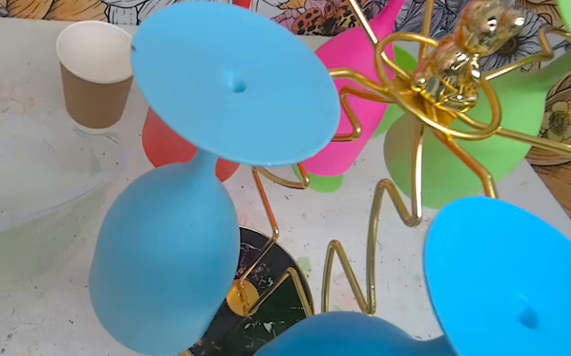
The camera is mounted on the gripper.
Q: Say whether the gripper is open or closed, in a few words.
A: Can't tell; no gripper visible
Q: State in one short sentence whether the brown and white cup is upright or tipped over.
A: The brown and white cup is upright.
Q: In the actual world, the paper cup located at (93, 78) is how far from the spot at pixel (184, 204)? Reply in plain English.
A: Roughly 11.4 inches in a straight line.
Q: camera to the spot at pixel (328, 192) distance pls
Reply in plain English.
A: Maybe 22.8 inches.
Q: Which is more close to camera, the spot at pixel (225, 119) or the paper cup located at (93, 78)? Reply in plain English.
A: It's the spot at pixel (225, 119).
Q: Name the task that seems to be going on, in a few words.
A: Possibly arranging goblets on a rack
